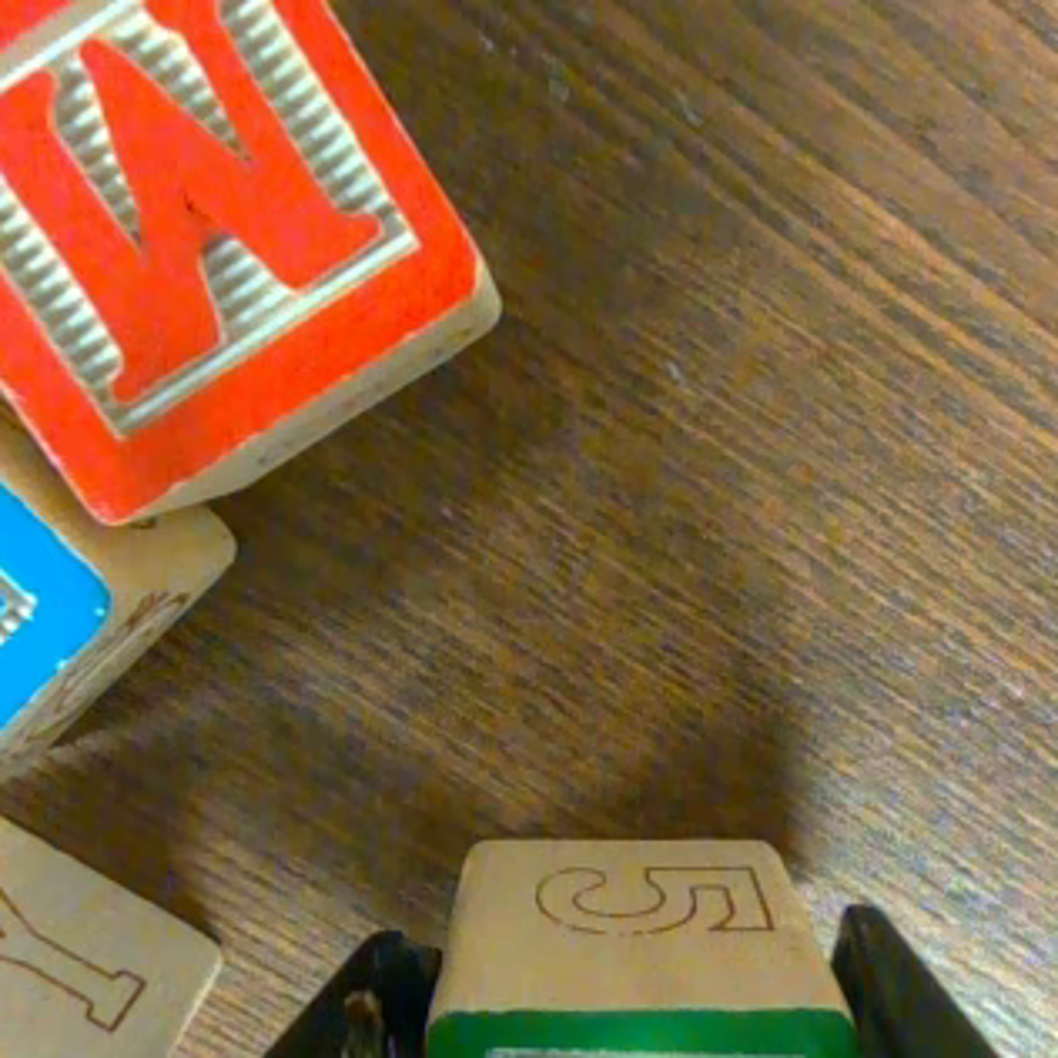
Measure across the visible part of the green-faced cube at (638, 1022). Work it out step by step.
Physical size ≈ 2.9 cm
Opposite edges: (430, 1022), (852, 1022)
Apparent size = 852 − 430 = 422 px
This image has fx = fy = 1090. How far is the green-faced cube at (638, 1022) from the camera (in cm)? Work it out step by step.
Distance from the camera = focal length × physical size / apparent size = 1090 × 2.9 / 422 = 7.5 cm
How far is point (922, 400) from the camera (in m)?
0.10
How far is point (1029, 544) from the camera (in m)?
0.10
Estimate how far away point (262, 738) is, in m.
0.10
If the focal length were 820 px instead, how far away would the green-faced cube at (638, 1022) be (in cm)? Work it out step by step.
Distance from the camera = focal length × physical size / apparent size = 820 × 2.9 / 422 = 5.6 cm
